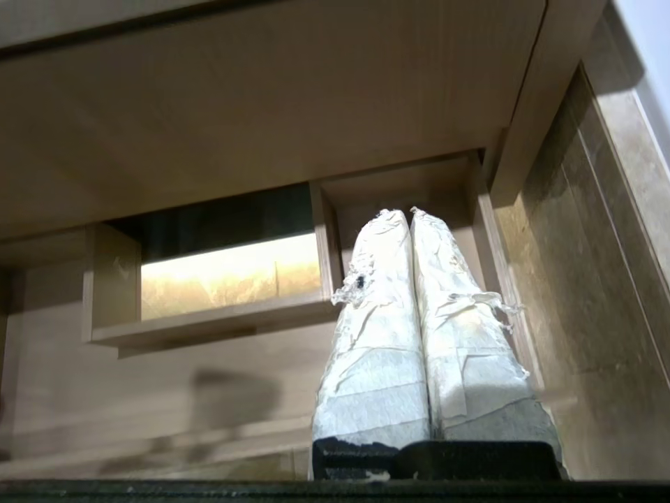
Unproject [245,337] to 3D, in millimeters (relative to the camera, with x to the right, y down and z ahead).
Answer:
(-160, 154, 823)

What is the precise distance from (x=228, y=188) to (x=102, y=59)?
0.297 m

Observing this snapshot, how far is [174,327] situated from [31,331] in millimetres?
365

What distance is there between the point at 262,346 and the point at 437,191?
1.396ft

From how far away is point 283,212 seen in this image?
0.926m

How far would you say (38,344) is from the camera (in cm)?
89.1

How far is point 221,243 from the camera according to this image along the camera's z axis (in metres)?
0.928

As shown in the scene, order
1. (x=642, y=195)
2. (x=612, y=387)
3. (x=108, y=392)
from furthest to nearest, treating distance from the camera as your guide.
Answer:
(x=108, y=392)
(x=612, y=387)
(x=642, y=195)

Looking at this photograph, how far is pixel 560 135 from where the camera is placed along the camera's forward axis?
2.013ft

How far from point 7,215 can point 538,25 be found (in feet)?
2.430

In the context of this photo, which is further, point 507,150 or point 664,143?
point 507,150

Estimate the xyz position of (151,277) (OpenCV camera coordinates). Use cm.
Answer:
(-36.3, 5.2, 92.2)

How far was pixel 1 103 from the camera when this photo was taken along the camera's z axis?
45.2cm

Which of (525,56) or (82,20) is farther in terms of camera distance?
(525,56)

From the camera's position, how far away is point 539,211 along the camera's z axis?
0.758 m

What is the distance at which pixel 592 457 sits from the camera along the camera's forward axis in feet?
2.327

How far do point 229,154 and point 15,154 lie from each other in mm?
236

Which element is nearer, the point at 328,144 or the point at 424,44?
the point at 424,44

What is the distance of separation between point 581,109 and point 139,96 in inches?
20.05

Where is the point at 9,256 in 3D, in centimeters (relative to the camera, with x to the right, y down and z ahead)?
(-59.9, 0.8, 86.9)

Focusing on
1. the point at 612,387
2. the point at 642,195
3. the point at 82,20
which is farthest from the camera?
the point at 612,387

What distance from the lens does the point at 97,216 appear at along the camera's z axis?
28.80 inches

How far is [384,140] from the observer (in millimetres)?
604
